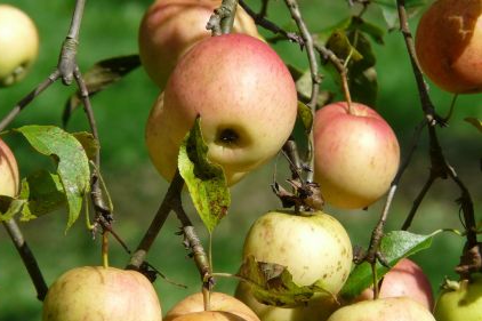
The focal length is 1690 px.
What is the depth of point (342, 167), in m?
0.947
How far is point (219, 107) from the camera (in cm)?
81.6
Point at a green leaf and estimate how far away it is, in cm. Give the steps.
Pixel: (203, 178)
Endpoints: (189, 131), (217, 223)
Apparent size = sqrt((217 - 189)**2 + (223 - 131)**2) = 96 px
Physical size ~ 4.6 cm
Distance from the camera = focal length * physical size / apparent size = 1690 * 4.6 / 96 = 81.0 cm
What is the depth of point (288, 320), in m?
0.899
